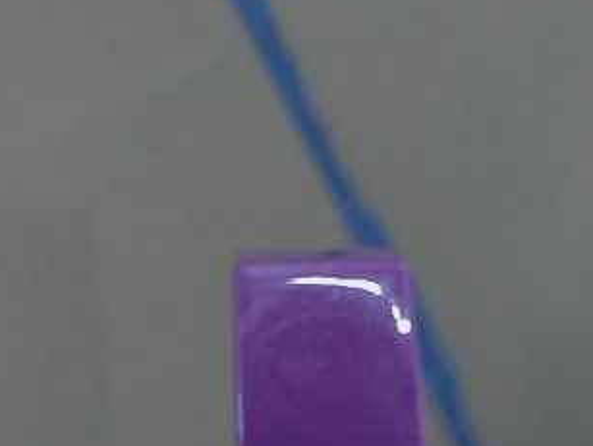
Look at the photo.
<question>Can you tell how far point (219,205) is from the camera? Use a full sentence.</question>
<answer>The distance between the lens and point (219,205) is 10.1 in.</answer>
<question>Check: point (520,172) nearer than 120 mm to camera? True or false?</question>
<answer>false</answer>
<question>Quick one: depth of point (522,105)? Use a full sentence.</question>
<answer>Along the camera's viewing axis, point (522,105) is 10.7 in out.</answer>
